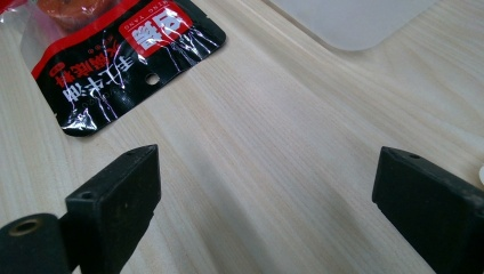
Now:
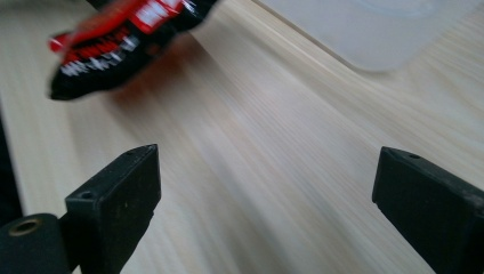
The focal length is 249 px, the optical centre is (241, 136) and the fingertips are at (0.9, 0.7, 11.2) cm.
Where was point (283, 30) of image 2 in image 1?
[257, 5]
